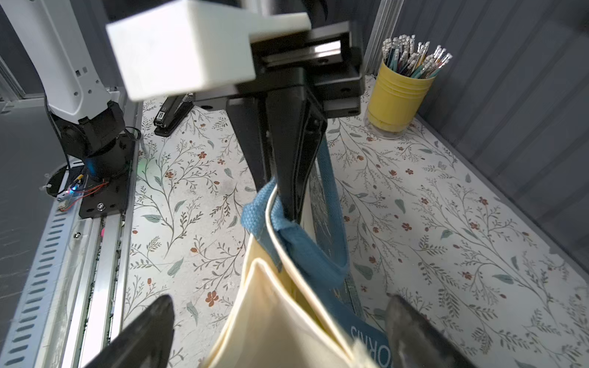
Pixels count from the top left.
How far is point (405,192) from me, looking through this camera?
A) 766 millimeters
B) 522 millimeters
B)
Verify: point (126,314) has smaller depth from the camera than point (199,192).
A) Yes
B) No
A)
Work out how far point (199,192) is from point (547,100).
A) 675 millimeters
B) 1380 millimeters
A)
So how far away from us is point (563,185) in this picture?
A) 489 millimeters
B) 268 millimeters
A)
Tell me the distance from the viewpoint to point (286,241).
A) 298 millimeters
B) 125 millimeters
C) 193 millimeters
B)
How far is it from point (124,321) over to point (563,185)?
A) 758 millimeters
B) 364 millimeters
A)
